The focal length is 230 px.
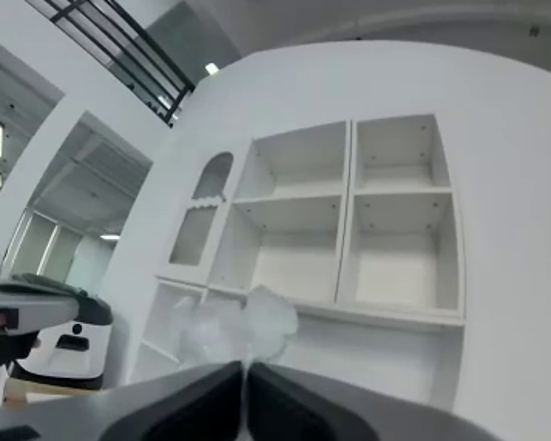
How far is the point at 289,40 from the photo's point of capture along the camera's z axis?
390.4 cm

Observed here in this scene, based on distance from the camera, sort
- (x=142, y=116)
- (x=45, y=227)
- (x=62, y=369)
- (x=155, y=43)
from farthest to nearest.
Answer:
(x=45, y=227)
(x=155, y=43)
(x=142, y=116)
(x=62, y=369)

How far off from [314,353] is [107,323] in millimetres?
1049

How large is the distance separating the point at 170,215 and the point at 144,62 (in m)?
2.152

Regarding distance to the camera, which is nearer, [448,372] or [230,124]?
[448,372]

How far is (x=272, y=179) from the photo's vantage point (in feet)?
3.668

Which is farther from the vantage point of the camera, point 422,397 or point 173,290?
point 173,290

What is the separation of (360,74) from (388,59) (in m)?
0.227

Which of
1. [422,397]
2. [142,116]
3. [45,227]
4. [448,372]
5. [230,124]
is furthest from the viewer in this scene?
[45,227]

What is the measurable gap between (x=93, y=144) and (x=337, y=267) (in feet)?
8.852

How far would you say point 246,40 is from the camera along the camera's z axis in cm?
367.7

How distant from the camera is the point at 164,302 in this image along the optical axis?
0.832 meters

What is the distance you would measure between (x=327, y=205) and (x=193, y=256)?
0.490 meters

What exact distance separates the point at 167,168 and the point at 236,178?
125.3cm

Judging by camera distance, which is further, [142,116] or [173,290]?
[142,116]

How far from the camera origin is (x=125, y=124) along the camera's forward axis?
71.37 inches

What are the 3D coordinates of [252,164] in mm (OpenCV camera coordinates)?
(-94, -236, 963)

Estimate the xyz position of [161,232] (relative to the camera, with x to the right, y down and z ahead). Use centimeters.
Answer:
(-75.9, 6.7, 143.7)

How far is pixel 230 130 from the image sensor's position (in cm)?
162.5

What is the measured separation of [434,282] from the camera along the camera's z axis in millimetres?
647

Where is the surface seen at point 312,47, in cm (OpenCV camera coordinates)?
(33.9, -148.3, 178.6)

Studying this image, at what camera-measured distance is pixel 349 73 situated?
1351 millimetres

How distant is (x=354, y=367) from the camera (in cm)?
62.7
